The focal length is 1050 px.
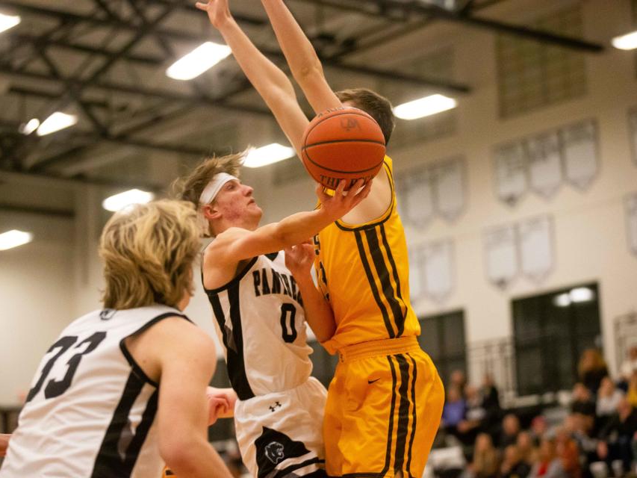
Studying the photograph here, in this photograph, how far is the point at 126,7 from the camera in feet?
64.8

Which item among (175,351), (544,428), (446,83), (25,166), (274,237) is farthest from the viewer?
(25,166)

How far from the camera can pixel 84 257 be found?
2952cm

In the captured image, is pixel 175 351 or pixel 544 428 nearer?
pixel 175 351

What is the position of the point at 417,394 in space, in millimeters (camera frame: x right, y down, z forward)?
(427, 675, 4539)

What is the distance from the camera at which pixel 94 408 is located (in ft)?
10.2

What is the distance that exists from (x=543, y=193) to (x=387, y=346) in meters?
15.5

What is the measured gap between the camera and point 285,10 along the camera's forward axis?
190 inches

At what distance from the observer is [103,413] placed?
3.12 meters

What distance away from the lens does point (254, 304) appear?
4.76 m

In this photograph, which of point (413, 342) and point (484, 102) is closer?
point (413, 342)

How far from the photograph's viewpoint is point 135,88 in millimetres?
21137

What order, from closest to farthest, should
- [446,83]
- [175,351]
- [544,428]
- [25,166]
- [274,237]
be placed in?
[175,351], [274,237], [544,428], [446,83], [25,166]

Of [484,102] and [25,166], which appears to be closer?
[484,102]

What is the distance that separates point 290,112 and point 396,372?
4.13 ft

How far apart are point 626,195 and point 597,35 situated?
2.97 m

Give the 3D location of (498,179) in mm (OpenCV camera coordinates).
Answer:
(3489, -1151, 20316)

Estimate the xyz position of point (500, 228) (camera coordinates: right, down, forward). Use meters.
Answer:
(3.51, -0.19, 20.18)

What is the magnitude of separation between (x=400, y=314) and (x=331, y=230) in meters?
0.50

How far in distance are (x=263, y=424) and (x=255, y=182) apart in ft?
67.5

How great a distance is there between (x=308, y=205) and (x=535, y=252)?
5.80 m

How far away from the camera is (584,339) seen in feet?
61.8

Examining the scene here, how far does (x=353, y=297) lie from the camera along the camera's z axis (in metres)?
4.68
